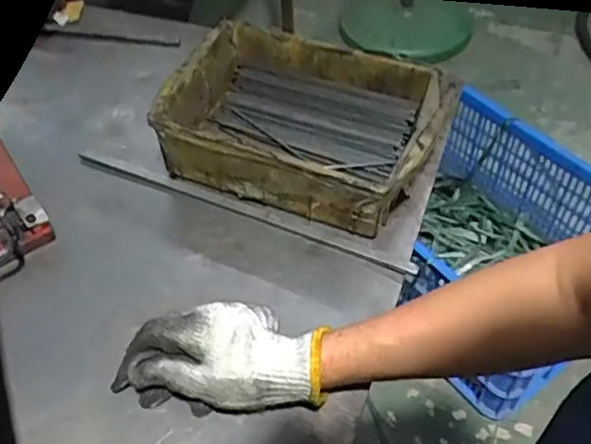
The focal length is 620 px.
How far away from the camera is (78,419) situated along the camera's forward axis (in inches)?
18.42

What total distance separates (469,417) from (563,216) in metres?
0.426

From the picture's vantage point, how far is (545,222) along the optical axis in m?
1.259

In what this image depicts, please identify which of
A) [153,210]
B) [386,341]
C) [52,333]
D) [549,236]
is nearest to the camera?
[386,341]

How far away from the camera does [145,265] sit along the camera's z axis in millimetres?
562

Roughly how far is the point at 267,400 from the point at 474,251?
879mm

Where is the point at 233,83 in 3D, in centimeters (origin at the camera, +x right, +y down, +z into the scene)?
(-7.1, -15.8, 70.5)

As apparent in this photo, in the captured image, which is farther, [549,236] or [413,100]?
[549,236]

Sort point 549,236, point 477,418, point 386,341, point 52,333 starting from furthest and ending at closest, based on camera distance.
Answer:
point 549,236
point 477,418
point 52,333
point 386,341

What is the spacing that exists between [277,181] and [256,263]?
7.6 cm

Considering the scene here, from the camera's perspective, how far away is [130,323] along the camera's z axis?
52.2cm

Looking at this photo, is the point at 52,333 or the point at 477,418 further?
the point at 477,418

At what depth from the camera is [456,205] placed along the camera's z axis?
135.3 centimetres

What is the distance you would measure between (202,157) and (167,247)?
0.092m

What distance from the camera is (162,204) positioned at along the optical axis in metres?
0.596

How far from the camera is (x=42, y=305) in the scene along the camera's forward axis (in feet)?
1.739

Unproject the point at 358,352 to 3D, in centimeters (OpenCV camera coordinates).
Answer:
(4.4, 9.2, 43.7)

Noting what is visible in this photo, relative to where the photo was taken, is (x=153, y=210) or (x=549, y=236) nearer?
(x=153, y=210)

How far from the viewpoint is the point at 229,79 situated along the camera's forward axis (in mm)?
705

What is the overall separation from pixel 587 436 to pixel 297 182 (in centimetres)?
32.8

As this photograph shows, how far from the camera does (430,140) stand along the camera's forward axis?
554mm

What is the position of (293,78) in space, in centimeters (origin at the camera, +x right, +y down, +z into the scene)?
(-0.3, -15.4, 66.6)

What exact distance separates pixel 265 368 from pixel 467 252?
0.892m
